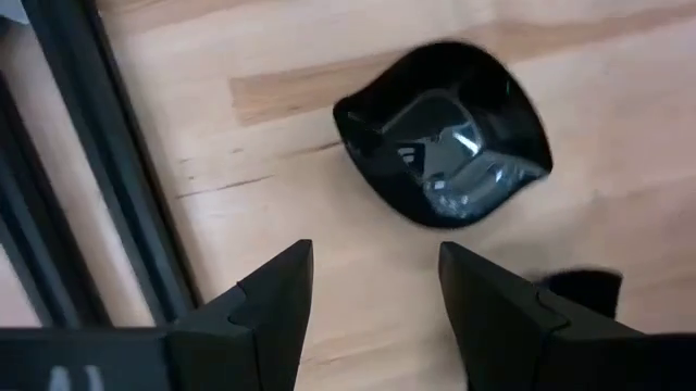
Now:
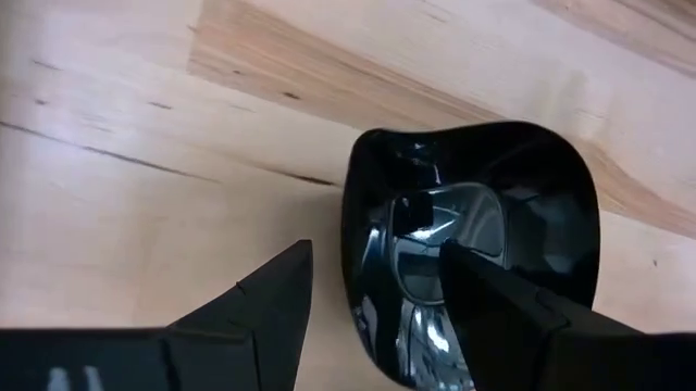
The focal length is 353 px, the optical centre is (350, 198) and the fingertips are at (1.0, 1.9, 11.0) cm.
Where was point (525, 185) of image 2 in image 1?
[457, 80]
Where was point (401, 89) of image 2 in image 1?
[345, 69]
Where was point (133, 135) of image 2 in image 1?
[234, 171]
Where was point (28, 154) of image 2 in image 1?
[198, 205]
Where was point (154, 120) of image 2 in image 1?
[239, 158]
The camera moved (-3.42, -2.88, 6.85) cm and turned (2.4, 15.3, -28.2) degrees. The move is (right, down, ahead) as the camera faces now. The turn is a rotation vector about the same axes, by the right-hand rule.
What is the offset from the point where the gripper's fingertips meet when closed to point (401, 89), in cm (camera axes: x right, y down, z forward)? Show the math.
Match in image 1: (345, 69)
Lens distortion: small
With the camera's turn undone = (345, 69) rotated by (-2.4, -15.3, 28.2) degrees = (312, 73)
Parallax in x = 312 - 401 = -89 px
Pixels from centre = 312 - 350 = -38 px
Depth = (focal length * move right - pixels from centre * move ahead) / parallax = (353 * (-3.42) - (-38) * 6.85) / (-89) = (-1207.26 - (-260.3)) / (-89) = -946.96 / (-89) = 10.6 cm
Right of the camera = (x - centre x) * depth / focal length = (401 - 350) * 10.6 / 353 = 1.5 cm
Down from the camera = (y - centre y) * depth / focal length = (89 - 198) * 10.6 / 353 = -3.3 cm
Offset = (right, down, depth) - fingertips = (1.5, -3.3, 10.6) - (1.0, 1.9, 11.0) = (0.5, -5.2, -0.4) cm
Between the fingers? no
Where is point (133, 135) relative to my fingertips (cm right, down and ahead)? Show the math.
Match in image 1: (234, 171)
Lens distortion: small
With the camera's turn undone = (234, 171) rotated by (-2.4, -15.3, 28.2) degrees = (150, 100)
Parallax in y = 100 - 135 = -35 px
Pixels from centre = 100 - 198 = -98 px
Depth = (focal length * move down - pixels from centre * move ahead) / parallax = (353 * (-2.88) - (-98) * 6.85) / (-35) = (-1016.64 - (-671.3)) / (-35) = -345.34 / (-35) = 9.9 cm
Right of the camera = (x - centre x) * depth / focal length = (133 - 350) * 9.9 / 353 = -6.1 cm
Down from the camera = (y - centre y) * depth / focal length = (135 - 198) * 9.9 / 353 = -1.8 cm
Offset = (right, down, depth) - fingertips = (-6.1, -1.8, 9.9) - (1.0, 1.9, 11.0) = (-7.1, -3.7, -1.1) cm
Between the fingers? no
